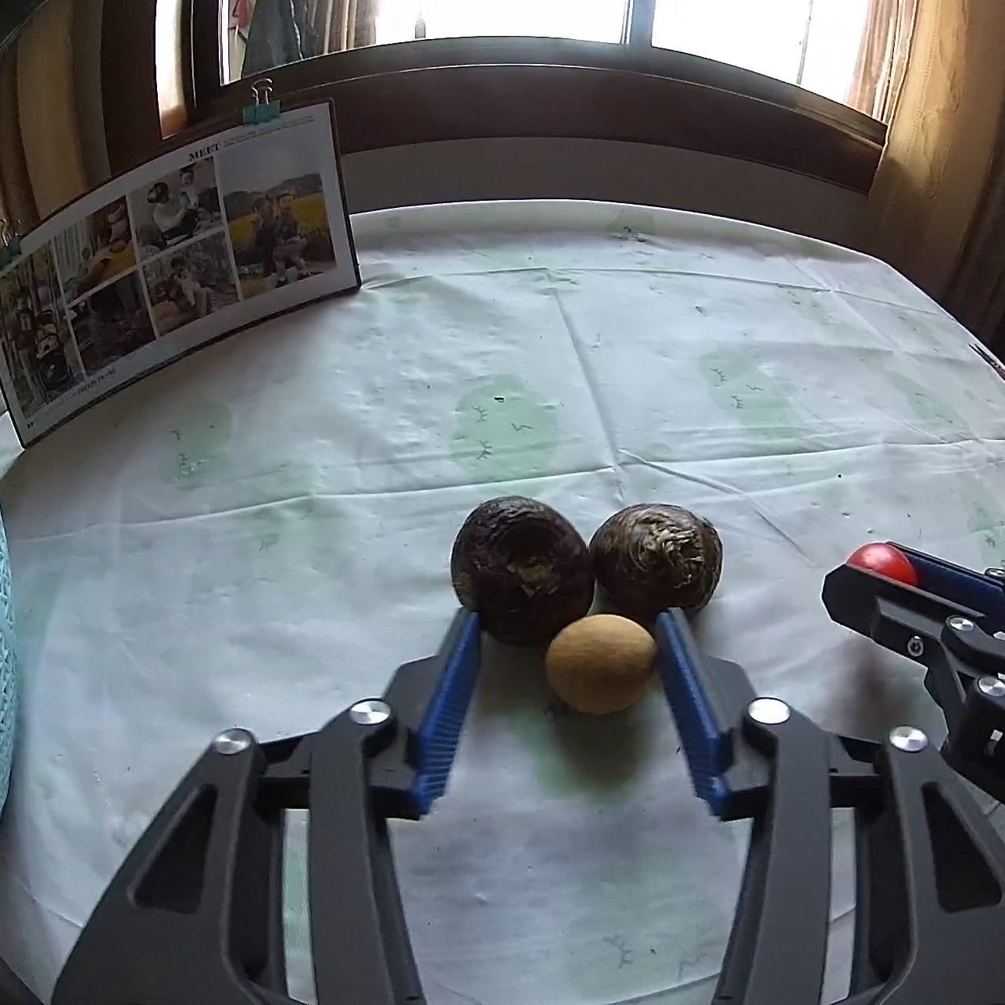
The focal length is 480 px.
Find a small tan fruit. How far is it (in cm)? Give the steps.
Pixel: (600, 663)
Endpoints: (552, 640), (647, 687)
Span in the image = √((647 - 552)² + (687 - 640)²) = 106 px
True span ≈ 2.7 cm
Depth = focal length × true span / span in the image = 480 × 2.7 / 106 = 12.2 cm
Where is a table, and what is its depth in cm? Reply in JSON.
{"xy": [767, 365], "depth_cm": 24.8}
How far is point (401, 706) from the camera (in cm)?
8.0
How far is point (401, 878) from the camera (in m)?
0.088
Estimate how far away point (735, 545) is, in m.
0.164
